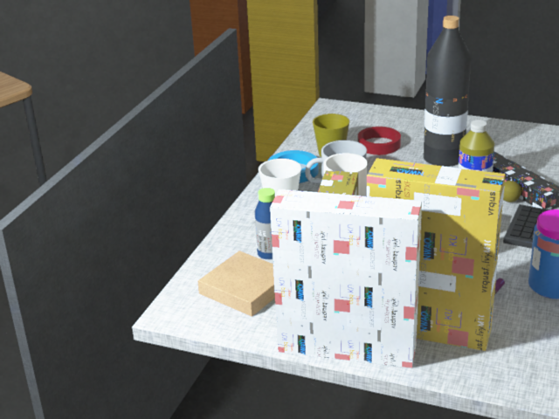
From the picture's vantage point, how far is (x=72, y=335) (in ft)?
5.931

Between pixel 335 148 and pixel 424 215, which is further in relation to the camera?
pixel 335 148

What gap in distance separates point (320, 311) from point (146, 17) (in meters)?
3.706

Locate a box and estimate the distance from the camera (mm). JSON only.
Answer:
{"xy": [240, 283], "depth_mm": 1603}

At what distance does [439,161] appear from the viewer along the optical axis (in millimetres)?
1990

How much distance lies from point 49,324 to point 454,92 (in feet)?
2.996

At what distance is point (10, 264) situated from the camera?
158.2 centimetres

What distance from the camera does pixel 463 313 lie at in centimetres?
144.7

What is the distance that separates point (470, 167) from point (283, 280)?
61.5 centimetres

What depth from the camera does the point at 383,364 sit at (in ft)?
4.756

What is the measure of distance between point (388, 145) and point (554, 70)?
2.274 metres

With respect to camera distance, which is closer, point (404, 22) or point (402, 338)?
point (402, 338)

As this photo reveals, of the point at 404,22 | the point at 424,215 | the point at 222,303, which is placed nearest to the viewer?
the point at 424,215

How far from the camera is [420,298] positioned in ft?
4.786

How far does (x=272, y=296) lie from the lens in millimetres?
1602

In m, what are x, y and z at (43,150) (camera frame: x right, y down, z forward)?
(-0.900, -0.225, 3.592)

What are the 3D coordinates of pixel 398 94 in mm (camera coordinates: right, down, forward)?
(491, -473, 3884)

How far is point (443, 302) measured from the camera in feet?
4.753
